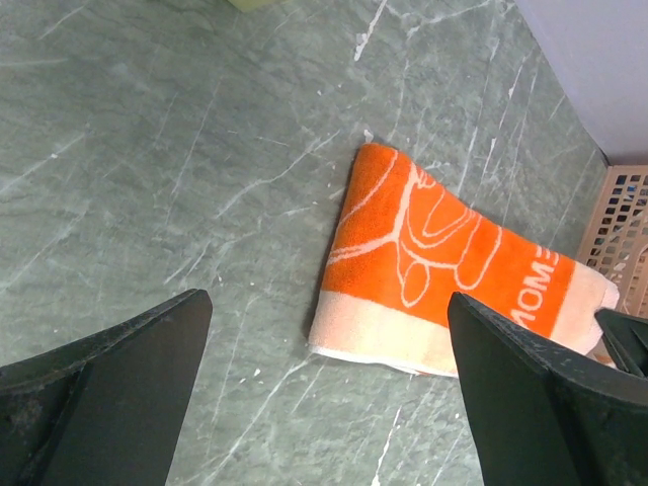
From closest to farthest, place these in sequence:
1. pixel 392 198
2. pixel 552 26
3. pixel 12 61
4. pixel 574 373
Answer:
pixel 574 373 → pixel 12 61 → pixel 392 198 → pixel 552 26

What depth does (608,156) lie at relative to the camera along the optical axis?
739 mm

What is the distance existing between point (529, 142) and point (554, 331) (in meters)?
0.26

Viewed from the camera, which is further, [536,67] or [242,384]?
[536,67]

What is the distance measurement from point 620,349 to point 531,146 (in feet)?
0.91

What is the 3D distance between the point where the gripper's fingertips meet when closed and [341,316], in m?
0.21

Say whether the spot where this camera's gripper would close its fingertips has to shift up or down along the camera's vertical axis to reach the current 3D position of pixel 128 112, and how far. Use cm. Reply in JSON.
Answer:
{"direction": "up", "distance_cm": 9.7}

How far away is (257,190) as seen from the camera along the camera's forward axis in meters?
0.33

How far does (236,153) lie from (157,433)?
0.767 feet

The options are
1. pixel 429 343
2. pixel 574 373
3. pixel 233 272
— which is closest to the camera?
pixel 574 373

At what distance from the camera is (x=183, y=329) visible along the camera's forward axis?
127mm

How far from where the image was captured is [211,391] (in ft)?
1.06

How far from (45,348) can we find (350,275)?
210mm

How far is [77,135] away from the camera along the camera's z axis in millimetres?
255

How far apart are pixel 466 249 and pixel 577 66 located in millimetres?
339

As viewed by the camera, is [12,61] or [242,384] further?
[242,384]

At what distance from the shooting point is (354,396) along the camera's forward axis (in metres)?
0.42

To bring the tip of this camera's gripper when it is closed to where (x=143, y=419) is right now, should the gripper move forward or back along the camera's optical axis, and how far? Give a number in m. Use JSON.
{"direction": "back", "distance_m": 0.046}

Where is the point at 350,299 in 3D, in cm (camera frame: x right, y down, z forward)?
(2.2, 4.5, 35.3)

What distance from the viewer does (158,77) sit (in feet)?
0.91

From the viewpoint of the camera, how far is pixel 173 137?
288mm

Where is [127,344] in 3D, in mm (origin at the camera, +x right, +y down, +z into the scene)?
(-42, 22, 96)

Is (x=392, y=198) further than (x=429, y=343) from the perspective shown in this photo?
No

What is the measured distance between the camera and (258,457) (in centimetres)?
35.7

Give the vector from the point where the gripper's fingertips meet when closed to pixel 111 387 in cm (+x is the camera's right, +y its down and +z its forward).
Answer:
(-4.4, 1.1, -6.0)

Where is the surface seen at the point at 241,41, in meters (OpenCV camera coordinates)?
(-0.057, -0.141, 0.308)
